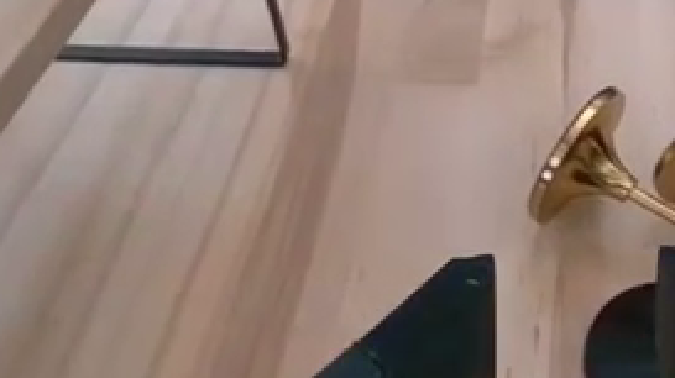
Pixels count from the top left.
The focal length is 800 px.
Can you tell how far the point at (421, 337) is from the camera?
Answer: It's about 79 mm away.
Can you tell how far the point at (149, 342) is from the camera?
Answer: It's about 348 mm away.
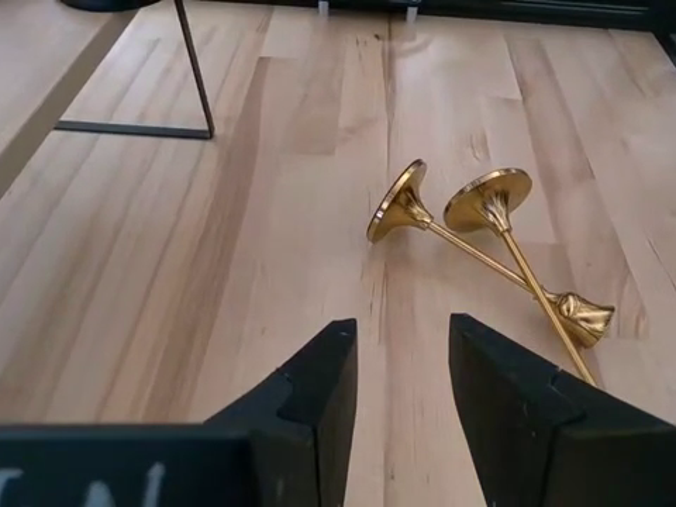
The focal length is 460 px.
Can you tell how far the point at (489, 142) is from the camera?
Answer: It's about 410 mm away.
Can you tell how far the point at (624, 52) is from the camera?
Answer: It's about 512 mm away.
